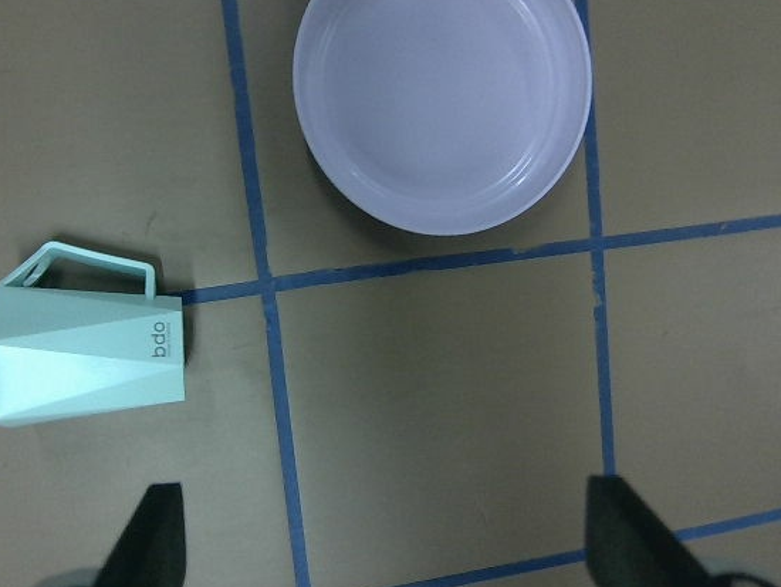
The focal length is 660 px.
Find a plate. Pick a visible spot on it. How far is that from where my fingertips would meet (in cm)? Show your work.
Where the fingertips would meet: pixel (381, 493), depth ≈ 16.0 cm
Plate: pixel (442, 68), depth ≈ 44.5 cm
Forward = object depth - fingertip depth = 44.5 - 16.0 = 28.5 cm
Right of the fingertips ≈ 6.3 cm
Down from the fingertips ≈ -18.4 cm
Total distance = sqrt(forward^2 + right^2 + down^2) = sqrt(28.5^2 + 6.3^2 + (-18.4)^2) = 34.5 cm
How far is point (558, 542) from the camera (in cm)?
50.5
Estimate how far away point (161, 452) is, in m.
0.454
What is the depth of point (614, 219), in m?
0.481
